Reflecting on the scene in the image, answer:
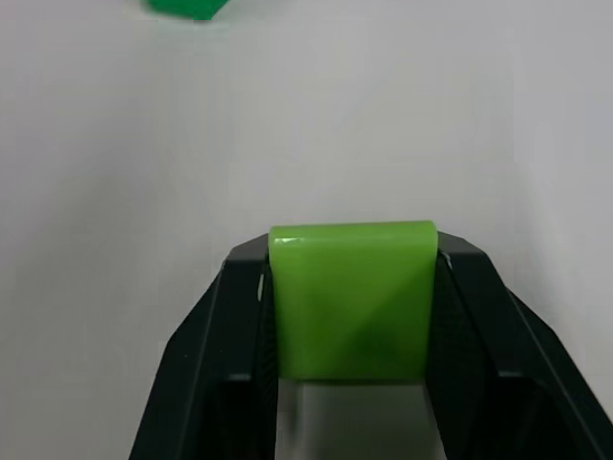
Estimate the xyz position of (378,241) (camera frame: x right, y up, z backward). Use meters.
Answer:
(0.012, -0.002, -0.075)

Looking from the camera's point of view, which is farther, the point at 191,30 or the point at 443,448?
the point at 191,30

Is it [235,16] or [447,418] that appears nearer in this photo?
[447,418]

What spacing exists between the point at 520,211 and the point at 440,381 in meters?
0.057

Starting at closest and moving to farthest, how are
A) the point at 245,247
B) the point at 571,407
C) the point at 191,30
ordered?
the point at 571,407
the point at 245,247
the point at 191,30

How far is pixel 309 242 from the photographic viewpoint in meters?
0.077

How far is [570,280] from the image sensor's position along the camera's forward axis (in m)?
0.099

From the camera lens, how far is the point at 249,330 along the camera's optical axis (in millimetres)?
63

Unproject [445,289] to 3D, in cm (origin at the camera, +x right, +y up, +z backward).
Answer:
(2.2, -0.9, -7.1)

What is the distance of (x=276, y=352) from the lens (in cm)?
8.1

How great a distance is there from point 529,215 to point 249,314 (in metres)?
0.080

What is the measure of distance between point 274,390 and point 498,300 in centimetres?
3.9

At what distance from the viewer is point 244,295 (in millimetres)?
67

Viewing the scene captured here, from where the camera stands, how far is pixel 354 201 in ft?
0.374

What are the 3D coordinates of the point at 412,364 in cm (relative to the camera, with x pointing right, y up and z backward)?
(2.0, -2.5, -8.3)

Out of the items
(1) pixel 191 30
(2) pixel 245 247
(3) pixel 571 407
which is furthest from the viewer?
(1) pixel 191 30

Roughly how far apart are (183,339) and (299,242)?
0.083 feet

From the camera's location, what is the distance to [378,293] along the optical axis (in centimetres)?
7.8

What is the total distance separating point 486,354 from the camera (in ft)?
0.201

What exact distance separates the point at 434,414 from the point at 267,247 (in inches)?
1.74

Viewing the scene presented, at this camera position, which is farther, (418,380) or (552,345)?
(418,380)

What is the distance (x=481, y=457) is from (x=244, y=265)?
4.6 cm

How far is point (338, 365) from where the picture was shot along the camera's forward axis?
8.4 cm
